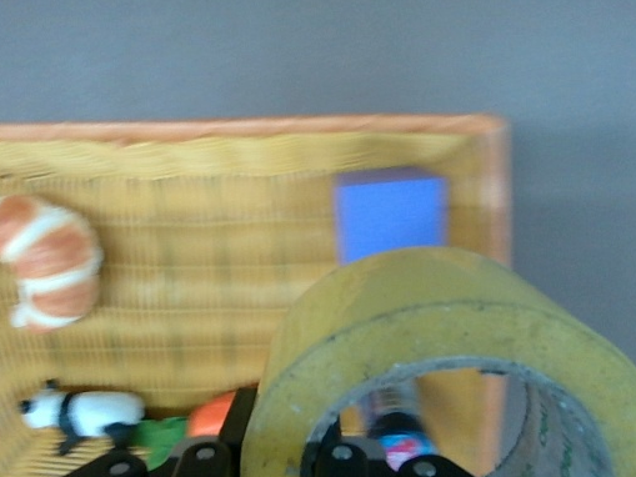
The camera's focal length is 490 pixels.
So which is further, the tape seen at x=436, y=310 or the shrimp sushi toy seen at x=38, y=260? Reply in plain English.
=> The shrimp sushi toy, by depth.
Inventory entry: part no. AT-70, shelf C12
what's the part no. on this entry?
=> The part number is AT-70.
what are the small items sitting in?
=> They're in a tan woven basket on a plain grey surface.
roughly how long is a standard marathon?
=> About 42.2 km
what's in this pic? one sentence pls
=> A gripper holds a roll of yellowish tape over a woven basket with a few small toys and a blue block in it.
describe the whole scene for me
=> A wrist camera looks down at a woven basket on a grey surface, with a big roll of tape close to the lens by the black gripper fingers. Inside the basket are a blue block, an orange and white striped shrimp-like toy and a black and white panda figure. Some green and orange items and a dark bottle-like object are partly hidden near the bottom.
